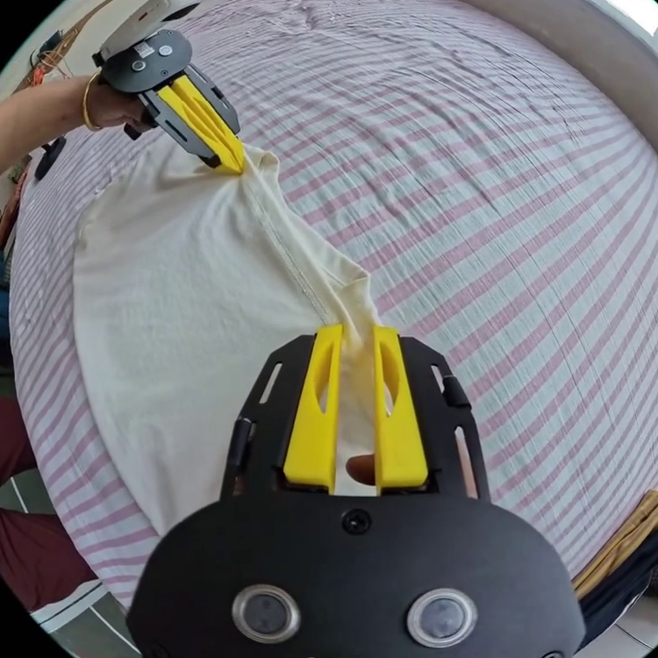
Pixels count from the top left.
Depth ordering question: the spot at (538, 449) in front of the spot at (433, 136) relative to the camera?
yes
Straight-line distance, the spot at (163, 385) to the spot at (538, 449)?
approx. 36.2 cm
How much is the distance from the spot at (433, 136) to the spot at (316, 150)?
approx. 13.7 cm
